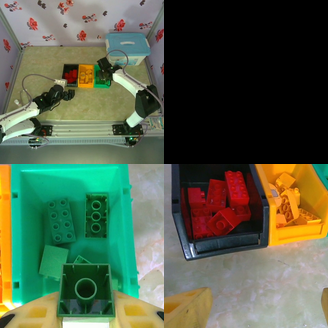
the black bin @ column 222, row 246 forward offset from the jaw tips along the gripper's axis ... 0.102 m
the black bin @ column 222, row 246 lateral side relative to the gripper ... Left
